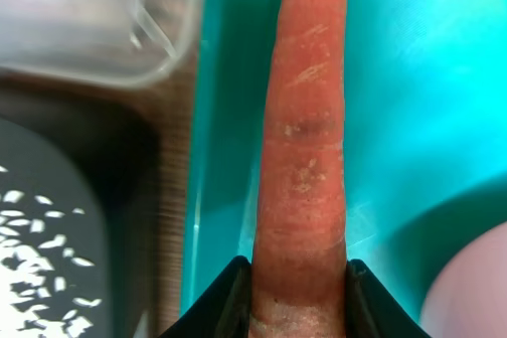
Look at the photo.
(1) The carrot relative to the end effector axis, up/down, as seen from the wrist camera? Use inches.
Solution: Moving 0.7 in up aligns it.
